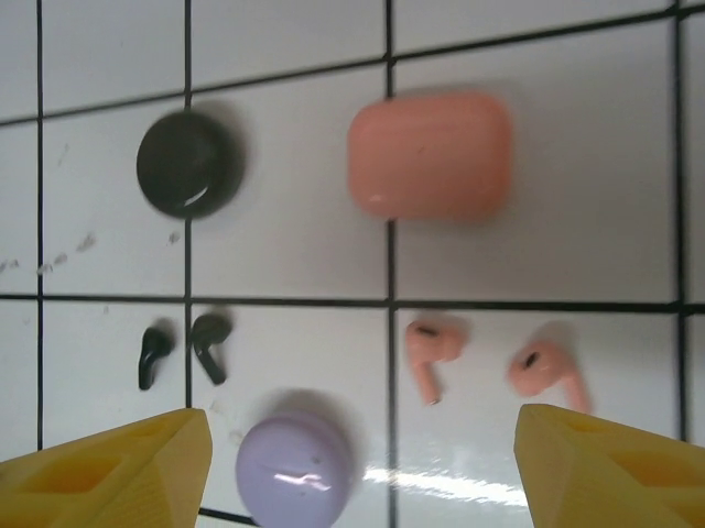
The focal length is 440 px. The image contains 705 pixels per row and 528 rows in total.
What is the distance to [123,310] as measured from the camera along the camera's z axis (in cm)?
22.0

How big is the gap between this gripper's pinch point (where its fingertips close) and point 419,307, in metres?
0.085

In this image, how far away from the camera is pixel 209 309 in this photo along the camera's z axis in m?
0.204

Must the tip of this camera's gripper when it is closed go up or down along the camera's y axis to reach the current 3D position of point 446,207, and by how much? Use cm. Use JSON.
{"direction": "up", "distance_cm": 5.6}

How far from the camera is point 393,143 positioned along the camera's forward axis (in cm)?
15.6

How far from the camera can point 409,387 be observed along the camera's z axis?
174 mm

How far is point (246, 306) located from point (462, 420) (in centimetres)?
10.4

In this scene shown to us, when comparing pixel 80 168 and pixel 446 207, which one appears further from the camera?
pixel 80 168

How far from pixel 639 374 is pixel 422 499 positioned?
0.305 ft

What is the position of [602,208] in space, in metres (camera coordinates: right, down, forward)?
(0.088, -0.021, 0.153)

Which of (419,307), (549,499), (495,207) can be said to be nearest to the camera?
(549,499)

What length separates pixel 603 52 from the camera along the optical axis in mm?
153

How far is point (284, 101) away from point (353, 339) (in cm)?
10.8

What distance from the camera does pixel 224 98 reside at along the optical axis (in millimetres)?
202

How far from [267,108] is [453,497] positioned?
0.181 meters

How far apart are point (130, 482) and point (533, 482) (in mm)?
72

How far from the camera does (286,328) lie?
7.52 inches

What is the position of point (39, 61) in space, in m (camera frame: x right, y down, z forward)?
(-0.175, -0.116, 0.241)

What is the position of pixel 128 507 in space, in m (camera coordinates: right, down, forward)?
(-0.033, 0.035, 0.063)

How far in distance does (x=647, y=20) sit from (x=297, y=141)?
0.135 metres

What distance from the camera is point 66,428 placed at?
0.232 metres

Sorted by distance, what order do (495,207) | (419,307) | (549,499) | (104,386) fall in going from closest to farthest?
(549,499) → (495,207) → (419,307) → (104,386)

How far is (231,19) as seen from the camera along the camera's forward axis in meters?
0.201

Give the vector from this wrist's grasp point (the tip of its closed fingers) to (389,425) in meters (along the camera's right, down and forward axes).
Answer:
(0.013, 0.029, 0.083)

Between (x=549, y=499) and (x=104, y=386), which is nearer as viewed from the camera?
(x=549, y=499)

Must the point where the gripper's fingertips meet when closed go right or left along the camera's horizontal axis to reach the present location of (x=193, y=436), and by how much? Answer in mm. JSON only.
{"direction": "left", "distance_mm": 34}

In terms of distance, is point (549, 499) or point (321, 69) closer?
point (549, 499)
